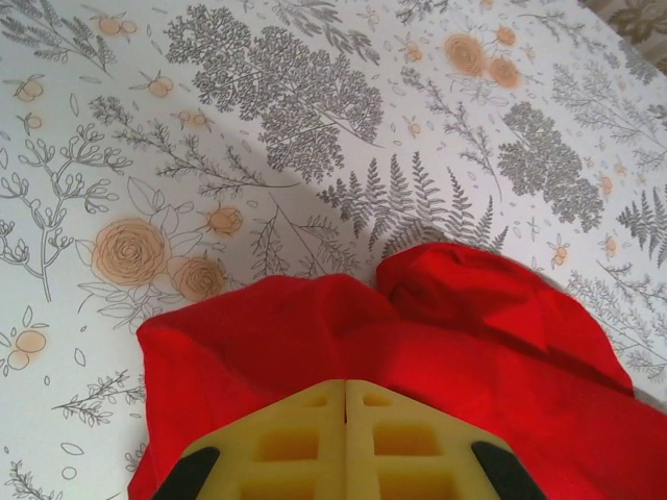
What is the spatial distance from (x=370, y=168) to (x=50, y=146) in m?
0.197

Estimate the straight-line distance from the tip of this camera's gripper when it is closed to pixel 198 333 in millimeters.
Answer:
123

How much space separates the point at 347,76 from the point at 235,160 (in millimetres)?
110

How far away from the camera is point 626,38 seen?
1.458 ft

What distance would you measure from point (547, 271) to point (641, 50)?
1.032ft

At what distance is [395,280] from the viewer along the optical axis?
0.272m

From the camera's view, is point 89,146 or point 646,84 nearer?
point 89,146

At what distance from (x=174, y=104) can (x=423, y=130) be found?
180mm

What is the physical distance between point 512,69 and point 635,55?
7.02 inches

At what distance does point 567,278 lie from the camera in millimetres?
338

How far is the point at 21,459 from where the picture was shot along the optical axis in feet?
0.650

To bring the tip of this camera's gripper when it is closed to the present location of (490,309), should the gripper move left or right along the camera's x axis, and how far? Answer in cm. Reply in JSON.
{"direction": "right", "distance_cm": 10.5}

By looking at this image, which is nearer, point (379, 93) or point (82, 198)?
point (82, 198)

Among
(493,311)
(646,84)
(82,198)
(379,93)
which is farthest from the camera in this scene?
(646,84)

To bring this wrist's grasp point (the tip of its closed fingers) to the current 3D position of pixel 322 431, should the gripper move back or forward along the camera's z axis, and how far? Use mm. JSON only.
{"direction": "back", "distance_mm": 24}

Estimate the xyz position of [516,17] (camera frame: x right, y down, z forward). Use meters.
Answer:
(0.167, -0.218, 0.375)

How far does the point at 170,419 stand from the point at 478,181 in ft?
0.888

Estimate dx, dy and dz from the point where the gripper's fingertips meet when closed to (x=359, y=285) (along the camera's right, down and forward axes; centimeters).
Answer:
(1.1, -1.3, 14.8)

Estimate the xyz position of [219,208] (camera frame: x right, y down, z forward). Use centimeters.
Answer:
(-7.3, -2.6, 25.2)

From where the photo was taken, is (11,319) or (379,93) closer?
(11,319)

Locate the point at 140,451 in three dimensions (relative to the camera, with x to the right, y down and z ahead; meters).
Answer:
(-0.105, 0.108, 0.215)

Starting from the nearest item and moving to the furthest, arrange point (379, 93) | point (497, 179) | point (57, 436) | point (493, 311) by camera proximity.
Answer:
point (57, 436), point (493, 311), point (379, 93), point (497, 179)

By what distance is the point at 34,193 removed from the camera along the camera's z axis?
0.220 m

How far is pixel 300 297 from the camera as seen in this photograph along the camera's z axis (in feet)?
0.725

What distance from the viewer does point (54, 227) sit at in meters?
0.220

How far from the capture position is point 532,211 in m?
0.338

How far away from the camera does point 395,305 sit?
0.873ft
